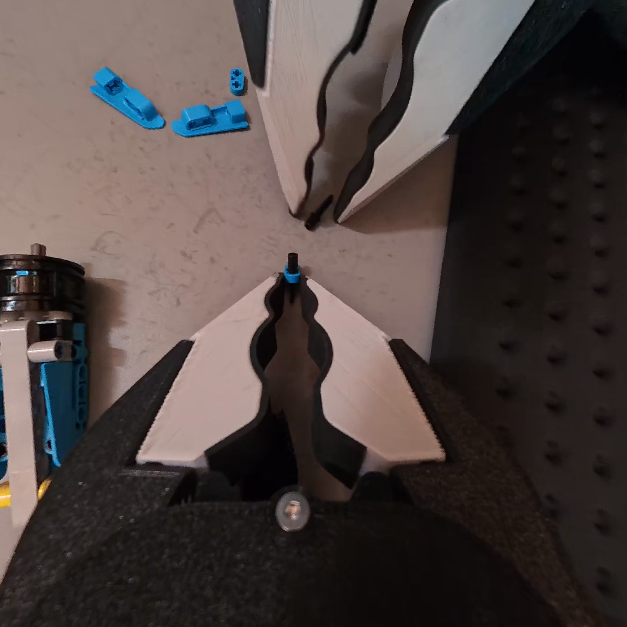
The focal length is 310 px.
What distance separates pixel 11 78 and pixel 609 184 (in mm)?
326

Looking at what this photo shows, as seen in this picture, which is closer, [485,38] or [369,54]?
[485,38]

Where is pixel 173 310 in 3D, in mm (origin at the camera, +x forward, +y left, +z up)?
(141, 65, 2)

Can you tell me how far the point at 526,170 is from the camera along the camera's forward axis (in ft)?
0.581

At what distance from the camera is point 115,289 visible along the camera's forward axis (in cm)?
13.7

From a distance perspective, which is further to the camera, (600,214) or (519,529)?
(600,214)

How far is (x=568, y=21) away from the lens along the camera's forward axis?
0.278ft

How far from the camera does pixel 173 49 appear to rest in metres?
0.171

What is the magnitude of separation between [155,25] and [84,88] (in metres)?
0.059

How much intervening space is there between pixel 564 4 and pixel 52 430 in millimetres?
195

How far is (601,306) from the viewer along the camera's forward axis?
165 millimetres

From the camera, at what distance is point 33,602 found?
0.043 metres

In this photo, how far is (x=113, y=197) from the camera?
0.478ft

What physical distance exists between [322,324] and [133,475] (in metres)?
0.064

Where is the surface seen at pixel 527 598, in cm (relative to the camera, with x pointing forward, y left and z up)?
(4.5, -2.9, -3.9)

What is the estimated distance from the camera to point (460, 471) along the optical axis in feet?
0.209

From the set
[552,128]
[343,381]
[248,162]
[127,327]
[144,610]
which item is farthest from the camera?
[552,128]

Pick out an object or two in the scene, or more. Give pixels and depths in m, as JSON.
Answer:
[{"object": "dark perforated mat", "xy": [538, 299], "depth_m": 0.159}, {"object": "grey table", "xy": [45, 198], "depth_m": 0.139}, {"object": "small blue link", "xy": [236, 81], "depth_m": 0.170}, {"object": "small blue connector", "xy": [291, 274], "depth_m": 0.143}]
